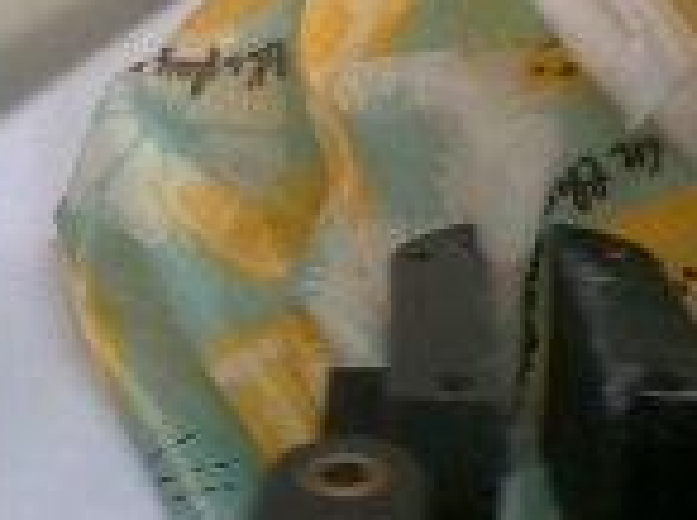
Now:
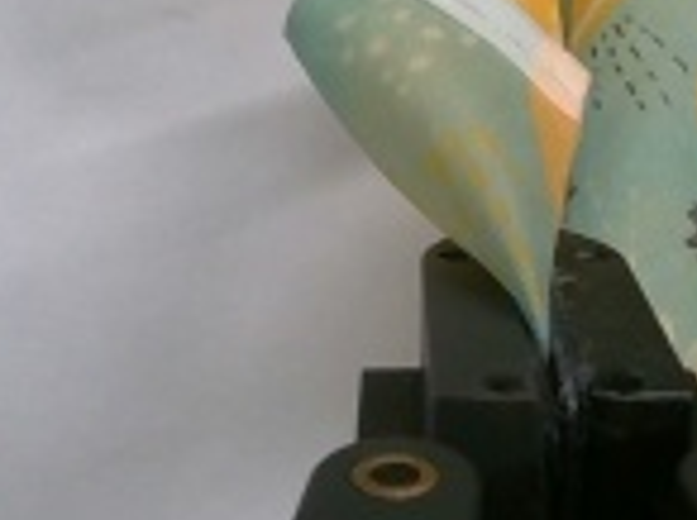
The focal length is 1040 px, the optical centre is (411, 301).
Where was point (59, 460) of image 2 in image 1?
out of view
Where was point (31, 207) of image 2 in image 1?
out of view
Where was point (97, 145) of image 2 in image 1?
out of view
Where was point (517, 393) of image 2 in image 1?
on the gripper
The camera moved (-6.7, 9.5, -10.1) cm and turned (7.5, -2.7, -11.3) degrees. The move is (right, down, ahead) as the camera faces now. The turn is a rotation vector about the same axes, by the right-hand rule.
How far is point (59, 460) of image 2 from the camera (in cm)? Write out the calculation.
In image 1: out of view, so can't triangulate
Depth ≈ 16.5 cm
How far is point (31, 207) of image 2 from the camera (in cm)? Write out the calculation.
In image 1: out of view, so can't triangulate
Depth ≈ 18.3 cm
